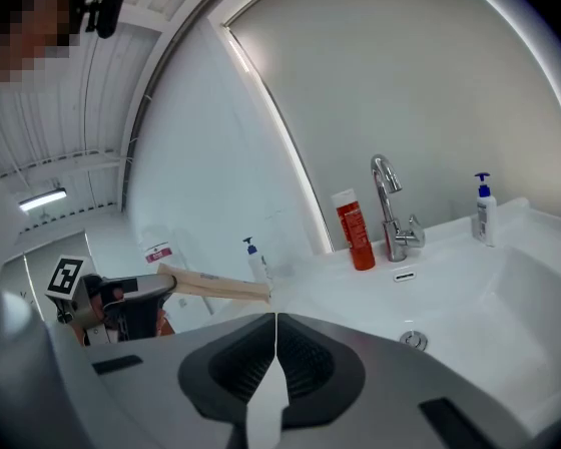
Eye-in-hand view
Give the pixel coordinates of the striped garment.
Striped garment not visible
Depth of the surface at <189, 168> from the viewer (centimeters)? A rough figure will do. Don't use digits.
Seventy-eight centimetres
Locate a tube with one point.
<217, 286>
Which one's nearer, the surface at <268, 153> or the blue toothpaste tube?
Not visible
